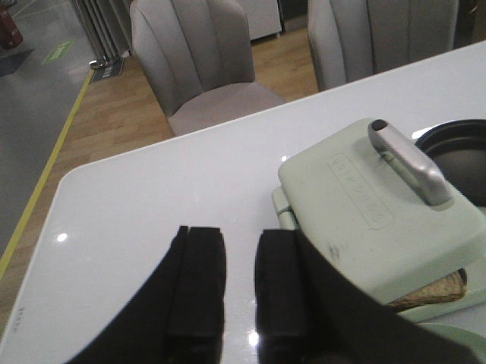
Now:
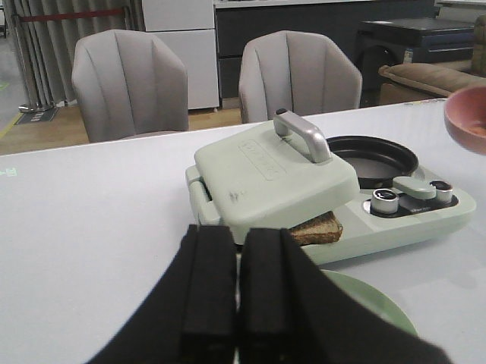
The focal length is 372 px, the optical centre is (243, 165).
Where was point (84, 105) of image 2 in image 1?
[150, 74]
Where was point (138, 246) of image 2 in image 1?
[236, 279]
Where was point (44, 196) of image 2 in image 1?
[137, 215]
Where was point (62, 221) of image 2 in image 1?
[159, 247]
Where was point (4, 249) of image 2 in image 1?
[114, 285]
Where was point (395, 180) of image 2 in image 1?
out of view
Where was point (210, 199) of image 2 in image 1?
hidden
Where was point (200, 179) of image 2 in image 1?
[289, 209]
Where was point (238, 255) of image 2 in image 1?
hidden
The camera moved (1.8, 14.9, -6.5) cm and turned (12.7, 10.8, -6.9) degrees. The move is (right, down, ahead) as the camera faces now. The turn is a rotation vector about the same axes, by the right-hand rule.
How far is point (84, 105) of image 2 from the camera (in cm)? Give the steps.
Match in image 1: (150, 74)
Lens distortion: small
Corrected for the turn = (150, 74) rotated by (-12.7, -10.8, 6.9) degrees = (83, 140)
Shift in y = 140 - 105 = 35 px
Pixels from centre = 140 - 165 = -25 px
Depth = (focal length × move down - pixels from centre × move ahead) / shift = (372 × 14.9 - (-25) × (-6.5)) / 35 = (5542.8 - 162.5) / 35 = 5380.3 / 35 = 153.7 cm
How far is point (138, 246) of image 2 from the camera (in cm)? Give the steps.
Match in image 1: (236, 279)
Lens distortion: small
Corrected for the turn = (236, 279) rotated by (-12.7, -10.8, 6.9) degrees = (139, 376)
Shift in y = 376 - 246 = 130 px
Pixels from centre = 376 - 165 = 211 px
Depth = (focal length × move down - pixels from centre × move ahead) / shift = (372 × 14.9 - 211 × (-6.5)) / 130 = (5542.8 - (-1371.5)) / 130 = 6914.3 / 130 = 53.2 cm
